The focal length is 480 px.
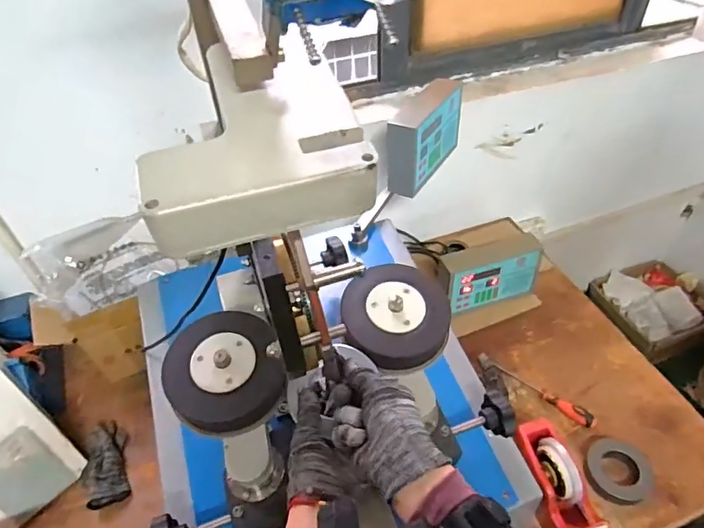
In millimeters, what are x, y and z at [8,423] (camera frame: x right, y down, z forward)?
(-579, 269, 813)

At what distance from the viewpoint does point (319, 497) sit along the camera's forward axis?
1.393ft

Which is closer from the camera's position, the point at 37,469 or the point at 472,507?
the point at 472,507

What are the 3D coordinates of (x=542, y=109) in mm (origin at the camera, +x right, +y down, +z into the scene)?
(460, -373, 1164)

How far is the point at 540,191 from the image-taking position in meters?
1.32

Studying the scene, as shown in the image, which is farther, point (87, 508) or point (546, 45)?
point (546, 45)

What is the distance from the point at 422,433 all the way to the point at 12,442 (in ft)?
2.53

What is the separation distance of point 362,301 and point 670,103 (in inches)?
46.36

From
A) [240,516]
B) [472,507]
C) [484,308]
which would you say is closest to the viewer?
[472,507]

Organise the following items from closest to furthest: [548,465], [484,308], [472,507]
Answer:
[472,507], [548,465], [484,308]

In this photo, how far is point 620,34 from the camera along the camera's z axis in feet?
3.88

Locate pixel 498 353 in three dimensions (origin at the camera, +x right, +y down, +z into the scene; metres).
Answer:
(0.314, 0.191, 1.031)

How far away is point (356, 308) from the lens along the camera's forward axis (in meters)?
0.58

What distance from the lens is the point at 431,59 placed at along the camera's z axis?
1.06 m

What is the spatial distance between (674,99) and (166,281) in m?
1.33

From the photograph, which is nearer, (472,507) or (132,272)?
(472,507)

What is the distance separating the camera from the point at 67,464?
0.87 metres

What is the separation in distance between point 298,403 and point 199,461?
24.1cm

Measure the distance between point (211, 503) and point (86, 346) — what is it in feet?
1.46

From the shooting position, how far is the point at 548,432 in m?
0.81

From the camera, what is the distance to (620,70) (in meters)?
1.15

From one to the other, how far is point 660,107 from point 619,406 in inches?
32.26

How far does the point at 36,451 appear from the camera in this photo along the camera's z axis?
2.737 ft
